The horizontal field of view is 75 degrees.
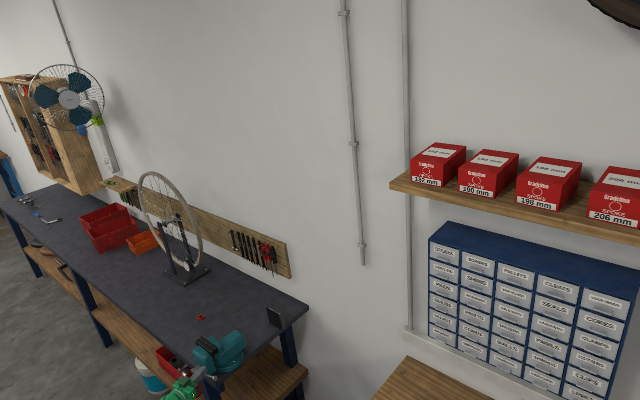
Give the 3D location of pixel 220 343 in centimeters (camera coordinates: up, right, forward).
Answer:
(-63.6, -44.1, 186.1)

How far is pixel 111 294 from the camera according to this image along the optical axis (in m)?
2.542

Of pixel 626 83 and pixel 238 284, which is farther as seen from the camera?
pixel 238 284

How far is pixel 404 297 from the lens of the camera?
174.4 centimetres

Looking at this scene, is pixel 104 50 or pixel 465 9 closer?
pixel 465 9

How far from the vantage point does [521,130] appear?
1.168 meters

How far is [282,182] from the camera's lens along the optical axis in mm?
1981

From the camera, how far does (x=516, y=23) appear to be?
1.071 metres

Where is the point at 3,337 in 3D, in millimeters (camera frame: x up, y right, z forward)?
(-1197, -2754, 3654)

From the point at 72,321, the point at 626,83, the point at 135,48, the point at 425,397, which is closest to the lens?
the point at 626,83

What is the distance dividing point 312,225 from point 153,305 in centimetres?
112.6

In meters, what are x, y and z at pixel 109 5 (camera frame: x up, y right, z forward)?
(1.107, -1.198, 2.390)

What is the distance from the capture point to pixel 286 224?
6.876 ft

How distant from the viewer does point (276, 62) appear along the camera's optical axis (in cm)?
169.2

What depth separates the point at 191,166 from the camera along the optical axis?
2506 mm

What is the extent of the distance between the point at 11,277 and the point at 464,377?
4840mm

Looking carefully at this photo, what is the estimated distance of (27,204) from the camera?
401.3cm

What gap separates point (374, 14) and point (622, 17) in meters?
0.696

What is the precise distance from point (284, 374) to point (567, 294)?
1.796 m

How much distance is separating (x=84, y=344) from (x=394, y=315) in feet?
9.436

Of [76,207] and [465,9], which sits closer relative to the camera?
[465,9]

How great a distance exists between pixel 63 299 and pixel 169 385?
7.311 feet

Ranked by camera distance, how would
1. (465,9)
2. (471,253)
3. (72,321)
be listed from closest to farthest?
1. (465,9)
2. (471,253)
3. (72,321)
